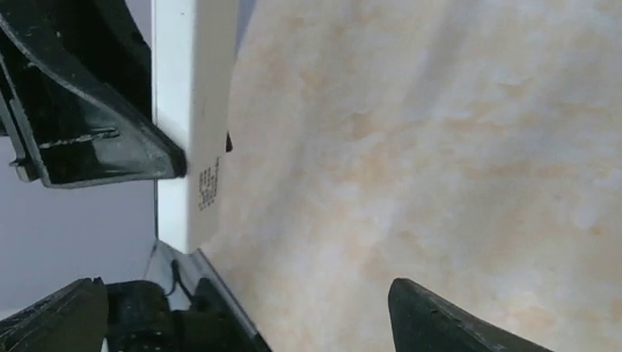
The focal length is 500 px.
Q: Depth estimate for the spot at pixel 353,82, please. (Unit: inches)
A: 19.7 in
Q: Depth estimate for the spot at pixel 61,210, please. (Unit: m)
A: 0.734 m
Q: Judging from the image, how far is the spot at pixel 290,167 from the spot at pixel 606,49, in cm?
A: 31.5 cm
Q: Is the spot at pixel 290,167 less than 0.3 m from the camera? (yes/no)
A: no
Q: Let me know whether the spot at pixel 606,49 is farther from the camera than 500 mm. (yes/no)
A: no
